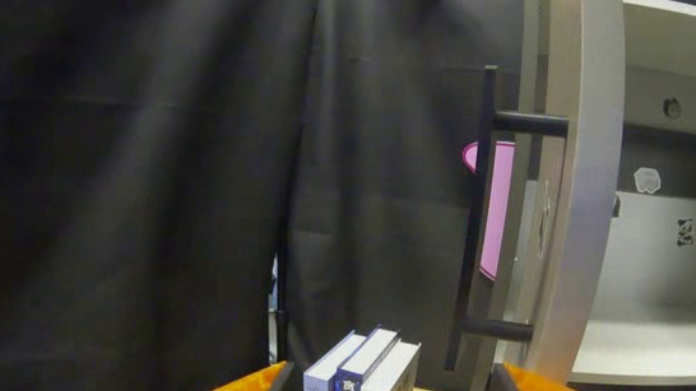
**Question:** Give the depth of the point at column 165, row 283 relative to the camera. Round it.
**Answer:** Somewhere near 52 centimetres.

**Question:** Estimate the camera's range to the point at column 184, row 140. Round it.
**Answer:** About 52 centimetres from the camera.

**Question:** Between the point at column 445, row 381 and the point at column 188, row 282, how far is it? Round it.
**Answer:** Best guess: 56 centimetres.

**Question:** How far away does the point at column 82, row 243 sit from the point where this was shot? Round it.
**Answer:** 41 centimetres or so.

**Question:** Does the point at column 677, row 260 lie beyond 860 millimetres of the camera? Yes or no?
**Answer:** No

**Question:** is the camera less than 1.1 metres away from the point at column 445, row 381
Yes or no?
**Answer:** Yes

